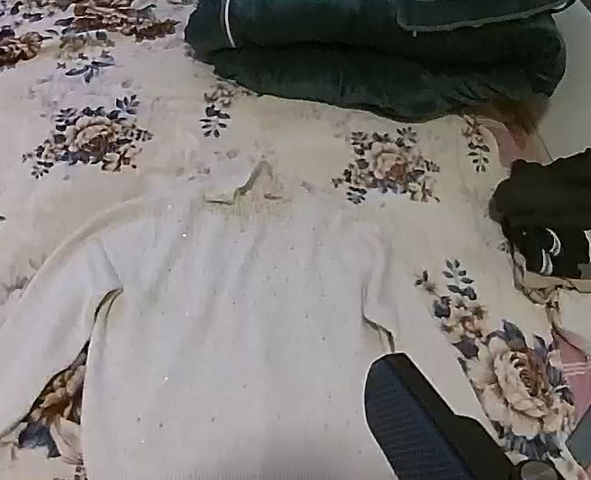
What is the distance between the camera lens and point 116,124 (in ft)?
2.813

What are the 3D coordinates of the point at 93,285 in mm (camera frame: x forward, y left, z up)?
(674, 255, -61)

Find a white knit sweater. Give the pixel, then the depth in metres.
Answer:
(222,349), 0.666 metres

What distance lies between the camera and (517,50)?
0.867 metres

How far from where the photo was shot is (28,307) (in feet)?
2.087

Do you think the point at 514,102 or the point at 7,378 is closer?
the point at 7,378

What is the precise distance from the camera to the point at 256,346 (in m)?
0.680

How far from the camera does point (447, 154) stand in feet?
3.204

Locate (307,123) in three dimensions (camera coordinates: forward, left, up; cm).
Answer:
(93.9, -2.4, 19.6)

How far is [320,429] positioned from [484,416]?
23.6cm

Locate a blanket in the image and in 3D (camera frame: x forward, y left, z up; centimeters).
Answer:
(384, 7), at (85.2, -16.3, 36.9)

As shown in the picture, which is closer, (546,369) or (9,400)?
(9,400)

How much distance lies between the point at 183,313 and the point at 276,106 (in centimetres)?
43.1

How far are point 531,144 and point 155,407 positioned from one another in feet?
2.982

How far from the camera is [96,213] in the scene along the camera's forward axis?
2.445 ft

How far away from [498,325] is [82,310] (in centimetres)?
59.3

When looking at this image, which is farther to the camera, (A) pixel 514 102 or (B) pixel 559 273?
(A) pixel 514 102

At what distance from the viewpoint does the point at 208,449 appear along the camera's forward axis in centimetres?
59.0

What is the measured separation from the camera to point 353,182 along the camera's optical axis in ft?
2.926
